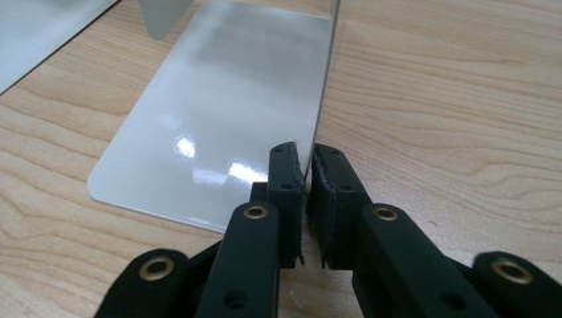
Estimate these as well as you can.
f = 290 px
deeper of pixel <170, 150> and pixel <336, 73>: Pixel <336, 73>.
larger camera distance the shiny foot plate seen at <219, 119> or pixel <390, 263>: The shiny foot plate seen at <219, 119>.
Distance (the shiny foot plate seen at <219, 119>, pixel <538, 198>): 13 centimeters.
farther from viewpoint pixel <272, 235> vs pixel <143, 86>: Pixel <143, 86>.
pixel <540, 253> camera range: 10 centimeters.
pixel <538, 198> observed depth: 11 centimeters.
